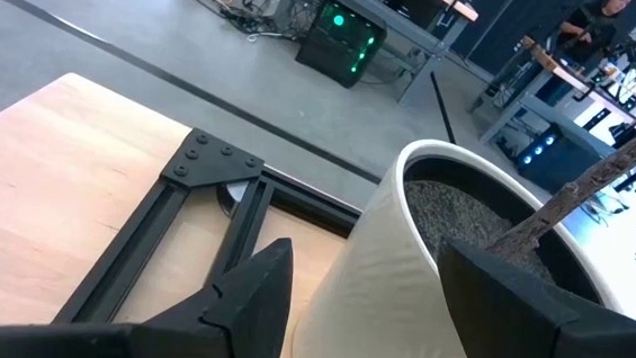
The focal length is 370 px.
The image puts the spot at (516, 73) at a depth of 3.43 m.
The image puts the spot at (1, 99) at a depth of 1.32 m.
The image puts the spot at (498, 133) at a depth of 3.45 m.
The image puts the spot at (339, 146) at a depth of 2.14 m.
The image puts the spot at (428, 42) at a depth of 2.68 m.
The image puts the spot at (284, 65) at a depth of 2.57 m.
The spot at (471, 301) is at a depth of 0.08 m.
Going straight from the spot at (498, 133) to the spot at (1, 99) covers 3.56 m.
